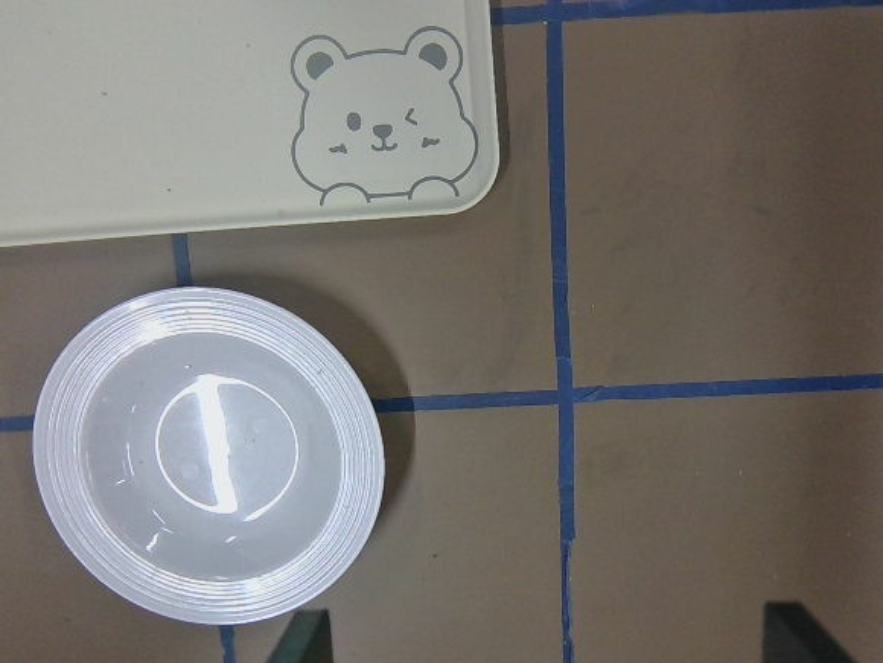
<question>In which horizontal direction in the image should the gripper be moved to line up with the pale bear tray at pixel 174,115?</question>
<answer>Left</answer>
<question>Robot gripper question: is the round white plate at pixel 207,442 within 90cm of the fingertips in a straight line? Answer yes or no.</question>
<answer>Yes</answer>
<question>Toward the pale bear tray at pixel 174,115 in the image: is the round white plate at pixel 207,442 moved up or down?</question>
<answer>Up</answer>
